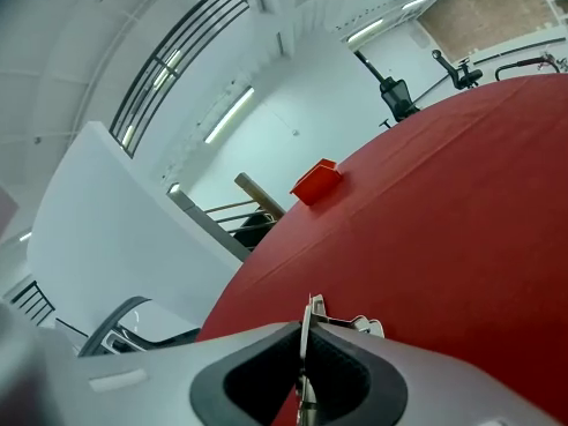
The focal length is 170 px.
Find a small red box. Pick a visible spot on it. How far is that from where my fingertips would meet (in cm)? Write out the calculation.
Where the fingertips would meet: pixel (294, 319), depth ≈ 10.7 cm
Small red box: pixel (323, 177), depth ≈ 44.6 cm
Ahead = object depth - fingertip depth = 44.6 - 10.7 = 33.9 cm
Right of the fingertips ≈ 5.6 cm
Down from the fingertips ≈ -21.3 cm
Total distance = sqrt(ahead^2 + right^2 + down^2) = sqrt(33.9^2 + 5.6^2 + (-21.3)^2) = 40.4 cm
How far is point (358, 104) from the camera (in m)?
2.802
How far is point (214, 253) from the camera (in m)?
0.857
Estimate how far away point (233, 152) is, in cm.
314.0
